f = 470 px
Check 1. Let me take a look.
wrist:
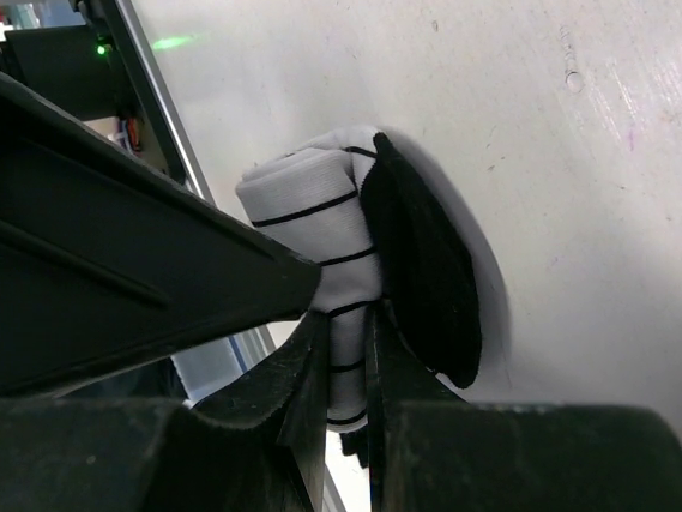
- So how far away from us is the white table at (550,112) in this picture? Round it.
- about 0.09m
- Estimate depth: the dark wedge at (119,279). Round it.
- about 0.10m
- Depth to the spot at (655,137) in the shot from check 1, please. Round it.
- about 0.07m
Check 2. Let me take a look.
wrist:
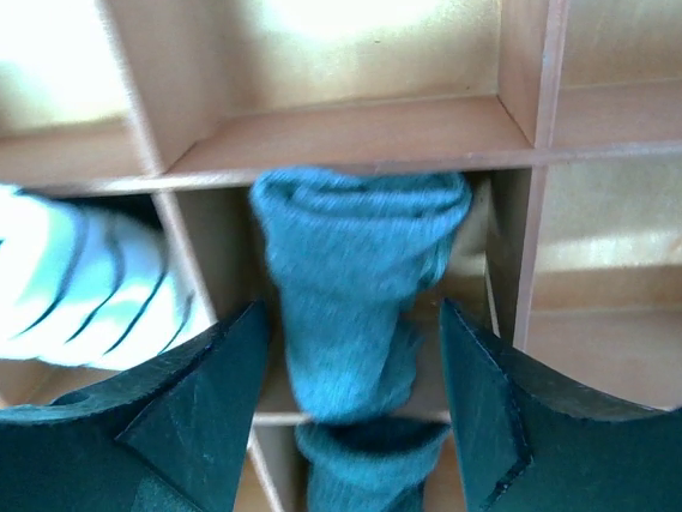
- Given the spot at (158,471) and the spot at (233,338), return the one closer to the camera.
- the spot at (158,471)
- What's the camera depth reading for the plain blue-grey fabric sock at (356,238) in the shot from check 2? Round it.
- about 0.10m
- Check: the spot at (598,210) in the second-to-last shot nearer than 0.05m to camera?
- nope
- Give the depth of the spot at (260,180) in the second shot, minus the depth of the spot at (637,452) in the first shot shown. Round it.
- 0.07m
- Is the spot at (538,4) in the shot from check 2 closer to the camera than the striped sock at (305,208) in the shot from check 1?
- yep
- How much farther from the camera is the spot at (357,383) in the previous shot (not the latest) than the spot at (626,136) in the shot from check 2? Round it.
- 0.04m
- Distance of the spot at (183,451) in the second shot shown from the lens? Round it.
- about 0.09m
